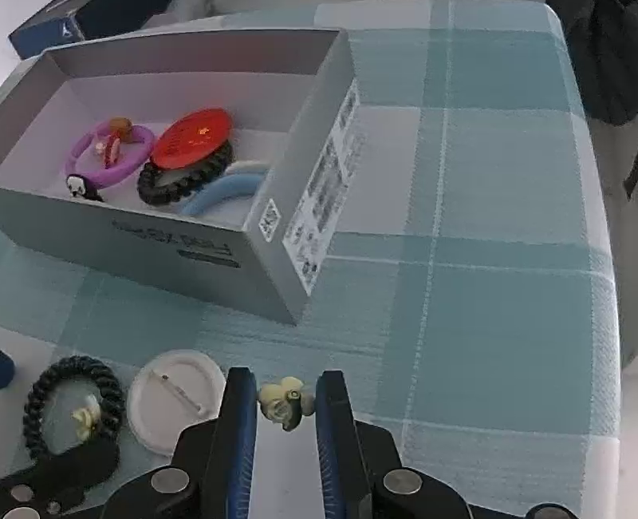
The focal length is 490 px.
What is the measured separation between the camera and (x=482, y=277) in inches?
6.88

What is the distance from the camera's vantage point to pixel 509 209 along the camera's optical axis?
18.7cm

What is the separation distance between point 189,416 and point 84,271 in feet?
0.321

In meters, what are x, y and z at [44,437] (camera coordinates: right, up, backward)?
(-0.116, -0.077, -0.176)

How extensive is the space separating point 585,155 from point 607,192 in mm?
519

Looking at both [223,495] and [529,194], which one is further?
[529,194]

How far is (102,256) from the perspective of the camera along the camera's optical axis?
0.193 meters

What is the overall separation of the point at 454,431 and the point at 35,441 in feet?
0.538

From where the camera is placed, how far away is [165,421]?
169 mm

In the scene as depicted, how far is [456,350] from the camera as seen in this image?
163mm

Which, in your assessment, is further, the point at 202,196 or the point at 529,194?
the point at 202,196

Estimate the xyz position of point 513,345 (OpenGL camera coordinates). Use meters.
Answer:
(0.067, -0.029, -0.159)

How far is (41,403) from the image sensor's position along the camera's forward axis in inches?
7.12

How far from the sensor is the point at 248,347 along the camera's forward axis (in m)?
0.181

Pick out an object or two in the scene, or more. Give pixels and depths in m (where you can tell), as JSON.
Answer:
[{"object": "matching small flower earring", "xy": [285, 400], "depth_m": 0.121}, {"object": "purple ring", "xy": [108, 155]}, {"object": "red badge", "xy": [195, 135], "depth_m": 0.223}, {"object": "dark shoebox", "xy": [96, 7], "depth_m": 0.852}]

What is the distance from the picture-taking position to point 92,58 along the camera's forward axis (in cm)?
22.8

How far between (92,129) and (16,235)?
0.241ft
